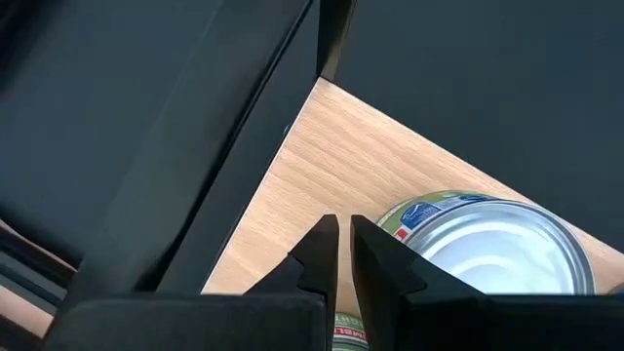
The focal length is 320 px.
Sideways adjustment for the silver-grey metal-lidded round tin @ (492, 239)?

Right 56 millimetres

